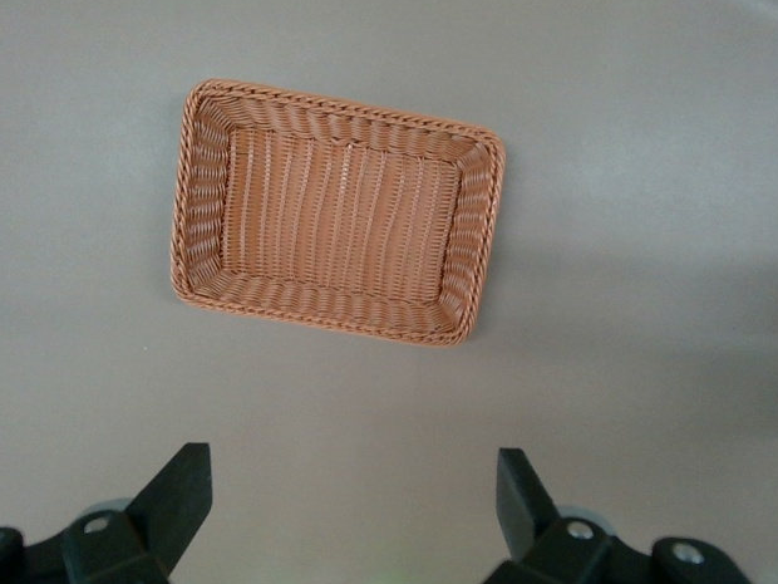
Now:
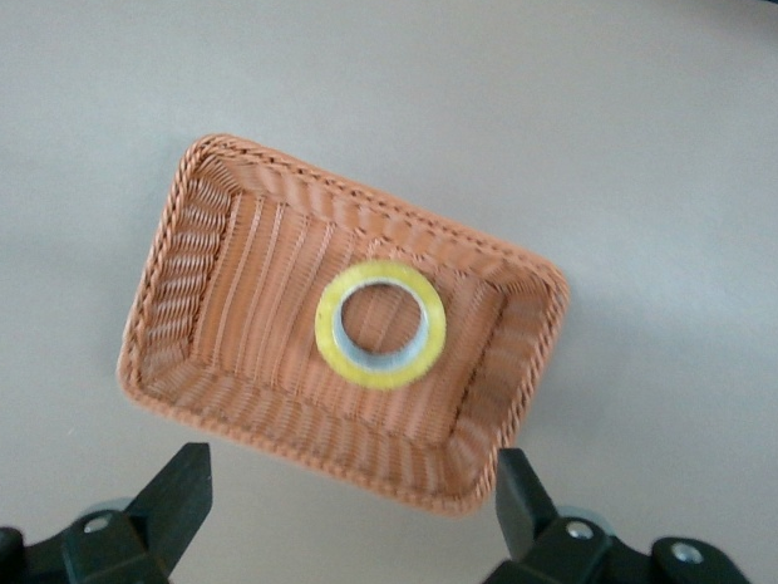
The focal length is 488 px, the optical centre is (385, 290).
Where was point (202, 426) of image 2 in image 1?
[243, 311]
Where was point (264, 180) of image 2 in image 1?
[250, 112]
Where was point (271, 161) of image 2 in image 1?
[252, 92]
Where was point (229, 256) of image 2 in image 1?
[236, 182]
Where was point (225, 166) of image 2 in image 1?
[218, 107]
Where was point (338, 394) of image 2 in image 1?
[344, 277]
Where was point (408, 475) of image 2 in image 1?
[410, 323]
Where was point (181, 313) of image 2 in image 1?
[209, 233]
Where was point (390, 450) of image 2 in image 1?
[394, 308]
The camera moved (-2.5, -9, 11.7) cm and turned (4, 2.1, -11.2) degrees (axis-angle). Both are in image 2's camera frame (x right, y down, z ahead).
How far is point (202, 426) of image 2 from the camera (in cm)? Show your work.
Same point in image 1: (243, 311)
Lens distortion: small
Without the rotation = (243, 311) rotated by (-4, -2.1, 11.2) degrees = (218, 315)
Disparity in y = 315 - 426 = -111 px
Pixels from centre = 315 - 290 = 25 px
Depth = (focal length * move down - pixels from centre * move ahead) / disparity = (488 * (-9) - 25 * 11.7) / (-111) = (-4392 - 292.5) / (-111) = -4684.5 / (-111) = 42.2 cm
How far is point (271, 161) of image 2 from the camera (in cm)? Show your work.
Same point in image 1: (252, 92)
Lens distortion: small
Without the rotation = (252, 92) rotated by (-4, -2.1, 11.2) degrees = (274, 106)
Disparity in y = 106 - 161 = -55 px
Pixels from centre = 106 - 290 = -184 px
Depth = (focal length * move down - pixels from centre * move ahead) / disparity = (488 * (-9) - (-184) * 11.7) / (-55) = (-4392 - (-2152.8)) / (-55) = -2239.2 / (-55) = 40.7 cm
